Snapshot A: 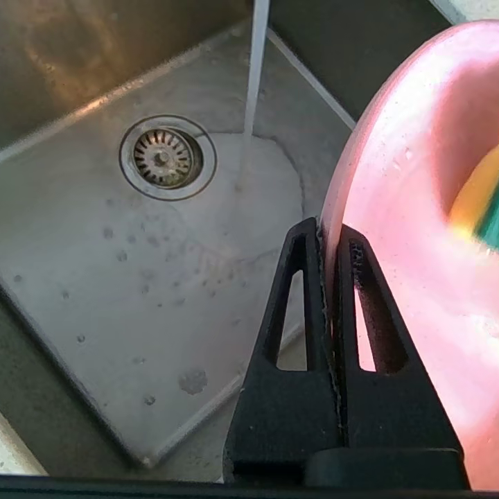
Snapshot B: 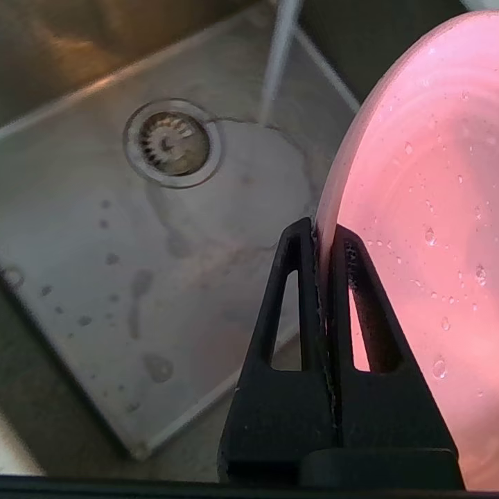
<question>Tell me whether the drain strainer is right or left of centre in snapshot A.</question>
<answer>Left.</answer>
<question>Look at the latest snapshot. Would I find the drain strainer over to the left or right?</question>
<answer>Left.</answer>
